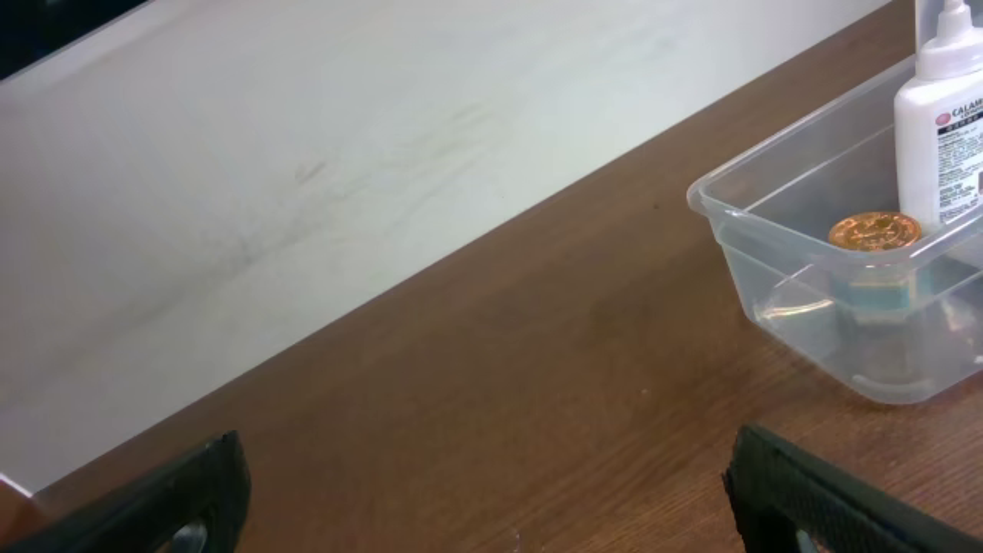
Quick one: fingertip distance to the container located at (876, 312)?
20.3 centimetres
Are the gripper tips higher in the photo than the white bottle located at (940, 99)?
no
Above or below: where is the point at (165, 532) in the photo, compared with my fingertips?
below
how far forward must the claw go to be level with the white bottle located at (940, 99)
20.4 centimetres
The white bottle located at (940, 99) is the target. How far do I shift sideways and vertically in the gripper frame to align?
23.5 centimetres to the right; 4.2 centimetres up
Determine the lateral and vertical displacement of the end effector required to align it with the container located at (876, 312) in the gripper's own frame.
16.5 centimetres to the right; 3.4 centimetres down
